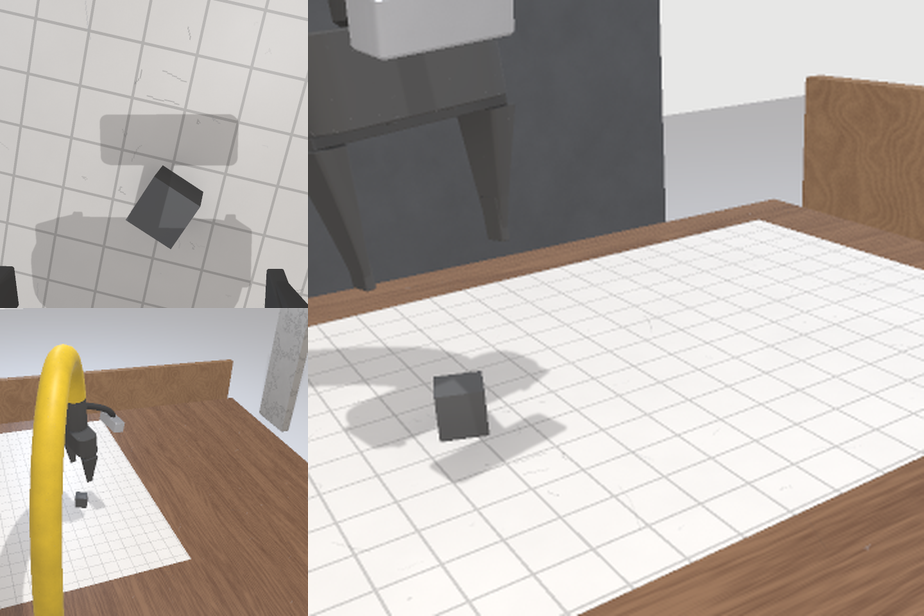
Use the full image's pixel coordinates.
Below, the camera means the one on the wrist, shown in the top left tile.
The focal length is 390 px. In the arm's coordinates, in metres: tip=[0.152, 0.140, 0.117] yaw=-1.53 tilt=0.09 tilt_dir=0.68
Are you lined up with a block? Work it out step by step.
Block: at (166, 207)
Where the gripper would land: (171, 212)
Error right in the picture ≈ -0.003 m
Error up in the picture ≈ 0.002 m
Picture right, in the arm's axes = (cos(yaw), sin(yaw)) = (cos(-1.53), sin(-1.53)) = (0.041, -0.999)
Picture up, in the arm's axes = (-sin(yaw), cos(yaw)) = (0.999, 0.041)
Move = error right · picture right + error up · picture up = -0.003 · (0.041, -0.999) + 0.002 · (0.999, 0.041) = (0.002, 0.003) m
Target = tip + move = (0.152, 0.140) + (0.002, 0.003) = (0.154, 0.143) m
Length of the move = √(0.002² + 0.003²) = 0.004 m
Lined up (within 0.02 m)? 0.004 < 0.02, so yes
